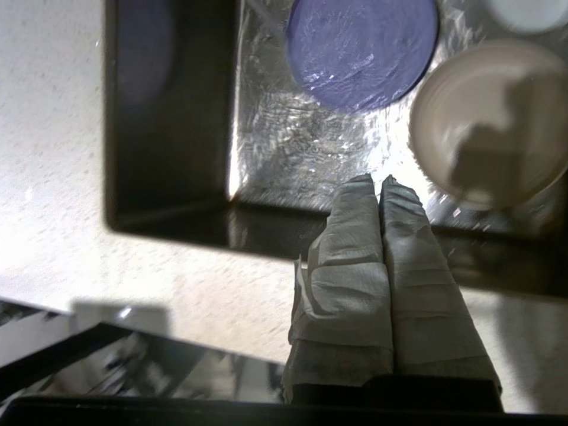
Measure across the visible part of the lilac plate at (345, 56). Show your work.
Physical size ≈ 19.7 cm
Opposite edges: (286, 56), (432, 56)
Apparent size = 432 - 286 = 146 px
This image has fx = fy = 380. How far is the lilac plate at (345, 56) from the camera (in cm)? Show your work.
Distance = focal length * physical size / apparent size = 380 * 19.7 / 146 = 51.3 cm
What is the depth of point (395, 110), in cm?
50.7
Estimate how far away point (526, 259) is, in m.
0.393
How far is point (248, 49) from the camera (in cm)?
55.4
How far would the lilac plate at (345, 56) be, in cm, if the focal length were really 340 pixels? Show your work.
Distance = focal length * physical size / apparent size = 340 * 19.7 / 146 = 45.9 cm
